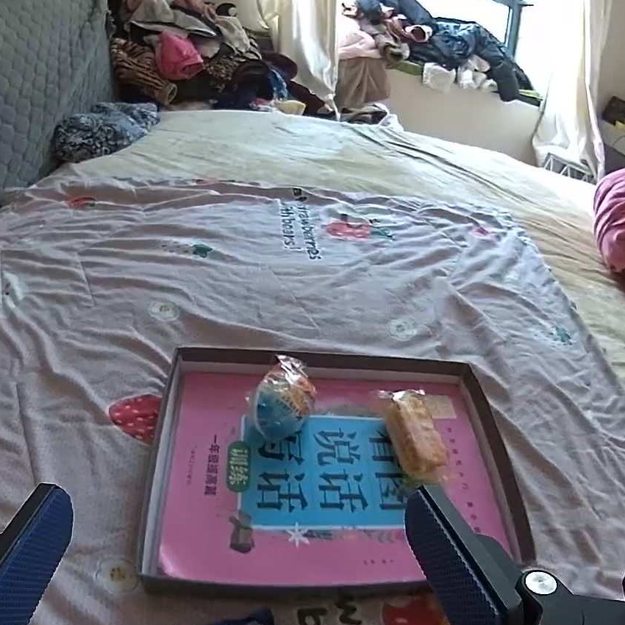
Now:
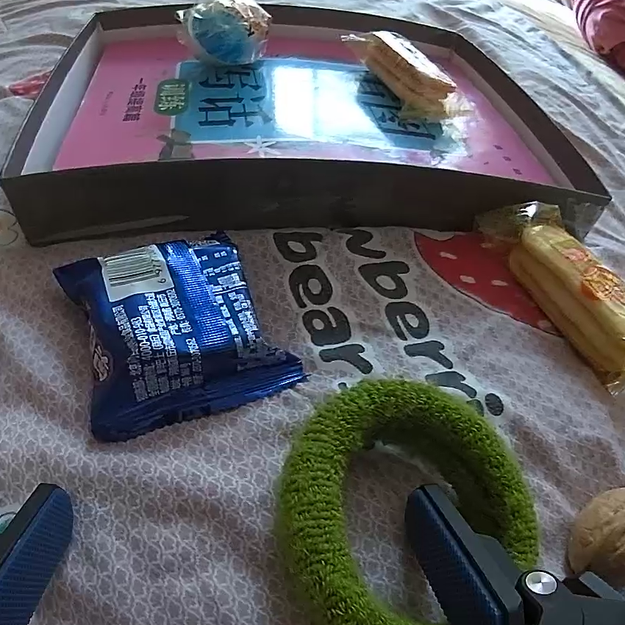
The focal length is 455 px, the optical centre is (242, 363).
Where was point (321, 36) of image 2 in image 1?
[355, 376]
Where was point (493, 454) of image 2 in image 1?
out of view
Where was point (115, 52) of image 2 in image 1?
[193, 388]
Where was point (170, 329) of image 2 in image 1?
out of view
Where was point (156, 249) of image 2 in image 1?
out of view
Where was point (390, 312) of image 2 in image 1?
out of view
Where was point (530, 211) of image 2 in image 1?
hidden
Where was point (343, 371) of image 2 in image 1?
out of view
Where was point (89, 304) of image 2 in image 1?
out of view
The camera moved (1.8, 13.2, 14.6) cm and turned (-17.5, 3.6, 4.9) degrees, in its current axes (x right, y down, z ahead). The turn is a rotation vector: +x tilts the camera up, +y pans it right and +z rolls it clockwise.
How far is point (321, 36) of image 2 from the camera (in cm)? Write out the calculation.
Same point in image 1: (355, 376)
Lens distortion: too large to triangulate
Depth by eye: about 29.3 cm
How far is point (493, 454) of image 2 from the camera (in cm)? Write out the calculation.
Same point in image 1: out of view, so can't triangulate
Depth by eye: about 10.8 cm
